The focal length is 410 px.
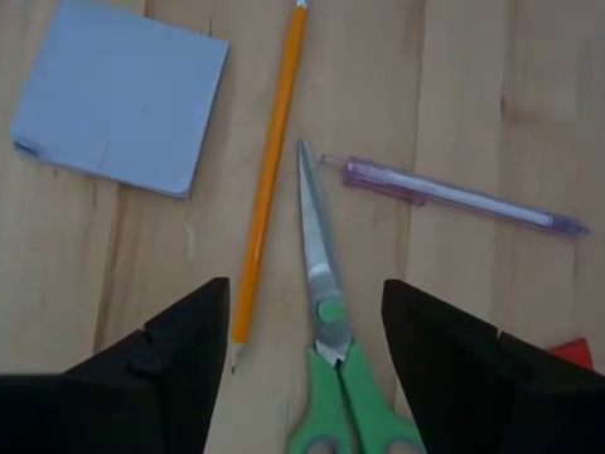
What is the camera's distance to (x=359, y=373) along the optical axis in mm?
188

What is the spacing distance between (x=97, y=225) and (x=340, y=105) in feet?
0.42

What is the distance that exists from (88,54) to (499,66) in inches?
8.19

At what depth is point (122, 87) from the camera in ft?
0.58

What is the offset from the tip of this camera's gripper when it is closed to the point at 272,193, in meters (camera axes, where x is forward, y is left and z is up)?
(0.082, 0.017, 0.036)

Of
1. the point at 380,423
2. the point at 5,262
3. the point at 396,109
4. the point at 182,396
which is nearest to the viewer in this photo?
the point at 182,396

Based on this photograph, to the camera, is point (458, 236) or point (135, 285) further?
point (458, 236)

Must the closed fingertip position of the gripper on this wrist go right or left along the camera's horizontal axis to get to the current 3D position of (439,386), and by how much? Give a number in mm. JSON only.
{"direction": "right", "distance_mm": 24}

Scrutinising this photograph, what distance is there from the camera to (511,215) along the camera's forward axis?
215 mm

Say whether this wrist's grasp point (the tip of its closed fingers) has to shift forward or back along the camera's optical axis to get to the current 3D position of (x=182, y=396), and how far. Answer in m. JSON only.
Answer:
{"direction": "back", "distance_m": 0.043}

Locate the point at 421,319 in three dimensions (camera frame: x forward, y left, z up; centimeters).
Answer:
(8.5, -2.4, -1.9)

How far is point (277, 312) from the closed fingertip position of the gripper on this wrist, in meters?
0.08

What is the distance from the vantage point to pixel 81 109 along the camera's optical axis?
172mm

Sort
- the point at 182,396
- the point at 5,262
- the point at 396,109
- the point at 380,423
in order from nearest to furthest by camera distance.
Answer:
the point at 182,396 < the point at 5,262 < the point at 380,423 < the point at 396,109

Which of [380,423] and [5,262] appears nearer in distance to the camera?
[5,262]

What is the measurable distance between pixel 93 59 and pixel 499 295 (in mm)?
226

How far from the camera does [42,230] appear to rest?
0.554ft

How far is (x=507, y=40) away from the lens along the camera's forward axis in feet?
0.75

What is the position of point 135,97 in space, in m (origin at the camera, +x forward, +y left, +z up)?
(0.178, 0.075, 0.058)

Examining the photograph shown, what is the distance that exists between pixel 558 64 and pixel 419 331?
0.721 feet

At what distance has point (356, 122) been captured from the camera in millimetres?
206

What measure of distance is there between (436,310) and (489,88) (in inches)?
7.08

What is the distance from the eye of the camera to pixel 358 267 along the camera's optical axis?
7.82 inches

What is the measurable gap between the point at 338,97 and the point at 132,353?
170mm

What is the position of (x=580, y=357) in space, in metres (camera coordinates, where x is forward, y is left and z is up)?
(0.215, -0.141, -0.066)

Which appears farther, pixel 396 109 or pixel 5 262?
pixel 396 109

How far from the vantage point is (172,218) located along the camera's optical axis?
18.2 centimetres
